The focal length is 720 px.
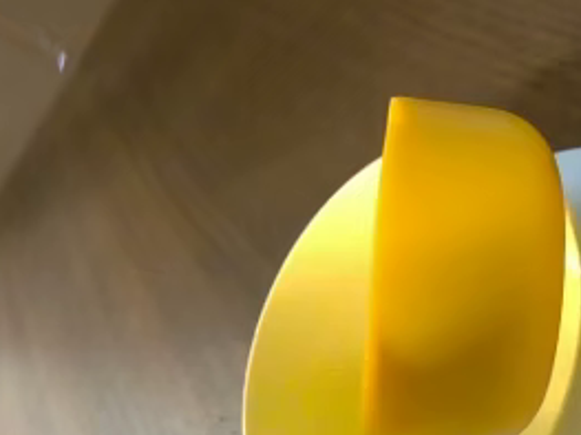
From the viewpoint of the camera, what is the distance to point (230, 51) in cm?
56.5

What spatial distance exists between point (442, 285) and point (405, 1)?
334 millimetres

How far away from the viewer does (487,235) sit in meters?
0.11

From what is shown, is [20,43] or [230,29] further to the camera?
[20,43]

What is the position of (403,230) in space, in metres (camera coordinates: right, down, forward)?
(0.017, 0.002, 0.105)

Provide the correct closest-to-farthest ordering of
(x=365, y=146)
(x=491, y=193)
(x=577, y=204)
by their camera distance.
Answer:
(x=491, y=193) → (x=577, y=204) → (x=365, y=146)

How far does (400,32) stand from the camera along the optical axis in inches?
15.65

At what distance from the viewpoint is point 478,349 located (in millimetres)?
103

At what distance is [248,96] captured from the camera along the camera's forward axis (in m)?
0.51

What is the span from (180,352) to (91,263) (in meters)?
0.19

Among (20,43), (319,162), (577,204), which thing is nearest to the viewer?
(577,204)

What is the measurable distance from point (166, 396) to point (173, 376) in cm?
1.2

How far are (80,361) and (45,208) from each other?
26.2 centimetres

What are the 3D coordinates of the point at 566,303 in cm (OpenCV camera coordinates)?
(5.8, 1.8, 14.5)

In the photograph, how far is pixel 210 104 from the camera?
553 mm

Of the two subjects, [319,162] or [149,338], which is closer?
[319,162]

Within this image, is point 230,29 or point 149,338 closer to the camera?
point 149,338

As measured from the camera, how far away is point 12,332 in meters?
0.69

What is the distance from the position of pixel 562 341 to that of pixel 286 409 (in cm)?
10.5

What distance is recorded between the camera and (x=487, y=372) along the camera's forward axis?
0.10 metres

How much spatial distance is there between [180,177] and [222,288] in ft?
0.45

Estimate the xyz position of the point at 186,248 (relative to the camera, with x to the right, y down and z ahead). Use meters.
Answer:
(-0.066, 0.021, 0.485)

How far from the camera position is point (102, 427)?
473 mm
